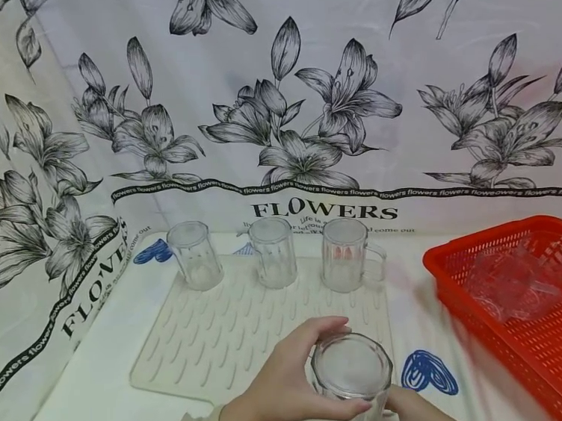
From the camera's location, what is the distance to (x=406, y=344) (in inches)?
21.15

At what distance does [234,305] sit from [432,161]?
43.8cm

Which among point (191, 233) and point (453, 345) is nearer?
point (453, 345)

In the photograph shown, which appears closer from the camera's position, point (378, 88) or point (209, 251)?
point (378, 88)

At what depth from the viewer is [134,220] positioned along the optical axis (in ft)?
2.58

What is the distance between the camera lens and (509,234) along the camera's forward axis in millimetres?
592

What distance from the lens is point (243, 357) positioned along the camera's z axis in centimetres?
53.8

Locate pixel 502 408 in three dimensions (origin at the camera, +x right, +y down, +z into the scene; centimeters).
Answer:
(28.4, 28.3, 45.0)

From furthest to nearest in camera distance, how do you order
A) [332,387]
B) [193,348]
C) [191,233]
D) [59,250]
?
[191,233] > [193,348] > [59,250] > [332,387]

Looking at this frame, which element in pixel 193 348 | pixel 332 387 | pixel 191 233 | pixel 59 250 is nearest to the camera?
pixel 332 387

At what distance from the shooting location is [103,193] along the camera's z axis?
0.61m

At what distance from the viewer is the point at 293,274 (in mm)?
652

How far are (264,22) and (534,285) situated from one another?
546 mm

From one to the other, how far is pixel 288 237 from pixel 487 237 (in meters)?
0.33

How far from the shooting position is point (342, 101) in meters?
0.54

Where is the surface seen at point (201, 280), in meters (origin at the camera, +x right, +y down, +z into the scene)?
(-0.147, 0.144, 0.640)

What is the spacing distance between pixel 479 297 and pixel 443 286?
0.304 feet

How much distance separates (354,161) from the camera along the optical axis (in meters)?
0.61

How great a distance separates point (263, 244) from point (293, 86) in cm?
27.7

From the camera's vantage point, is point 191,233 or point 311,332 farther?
point 191,233

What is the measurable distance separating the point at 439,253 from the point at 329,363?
33.2 centimetres

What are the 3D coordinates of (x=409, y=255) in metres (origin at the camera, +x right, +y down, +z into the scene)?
(0.250, 0.098, 0.693)

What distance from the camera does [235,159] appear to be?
657 mm
